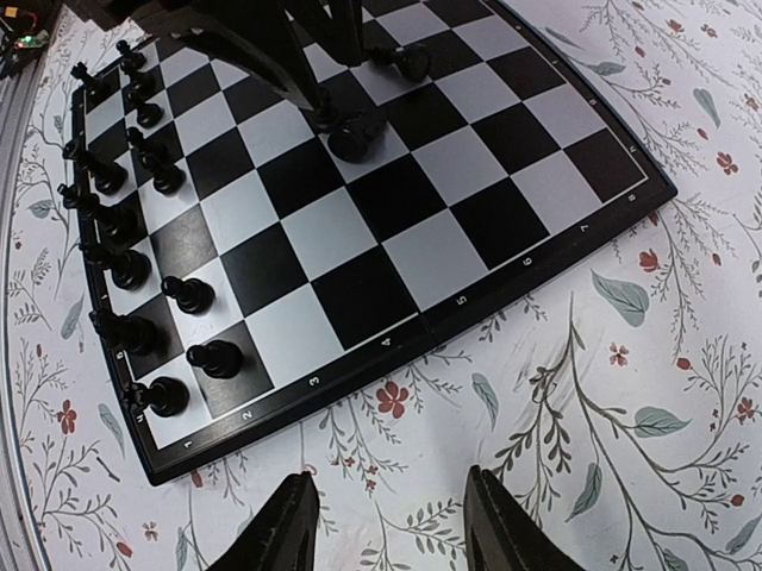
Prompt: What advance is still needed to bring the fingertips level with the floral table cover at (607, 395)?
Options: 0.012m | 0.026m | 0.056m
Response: 0.056m

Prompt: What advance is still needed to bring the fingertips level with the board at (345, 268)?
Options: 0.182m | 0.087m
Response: 0.087m

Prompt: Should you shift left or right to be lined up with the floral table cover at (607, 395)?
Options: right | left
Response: right

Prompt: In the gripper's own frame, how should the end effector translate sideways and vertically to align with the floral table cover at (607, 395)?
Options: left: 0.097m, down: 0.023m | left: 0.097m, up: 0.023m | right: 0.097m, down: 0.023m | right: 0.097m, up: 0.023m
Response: right: 0.097m, down: 0.023m

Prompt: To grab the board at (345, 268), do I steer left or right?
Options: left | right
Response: left

